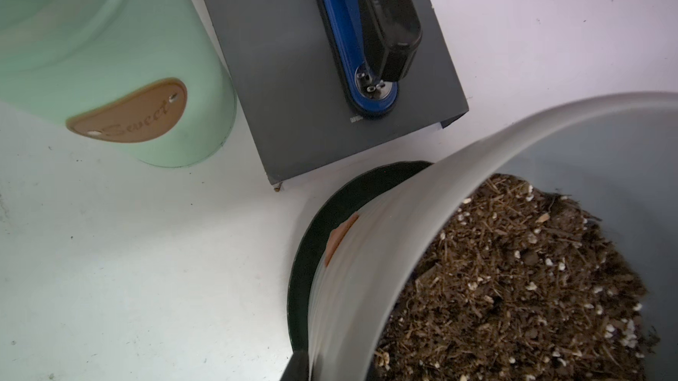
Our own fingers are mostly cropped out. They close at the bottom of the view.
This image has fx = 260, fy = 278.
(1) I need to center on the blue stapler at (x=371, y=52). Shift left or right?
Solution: Right
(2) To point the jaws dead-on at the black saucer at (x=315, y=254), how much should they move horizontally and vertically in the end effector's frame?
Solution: Left: 1.5 cm, then down: 3.7 cm
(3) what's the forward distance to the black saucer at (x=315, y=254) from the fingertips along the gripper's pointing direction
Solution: 12.1 cm
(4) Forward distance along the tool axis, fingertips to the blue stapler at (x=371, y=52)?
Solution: 11.9 cm
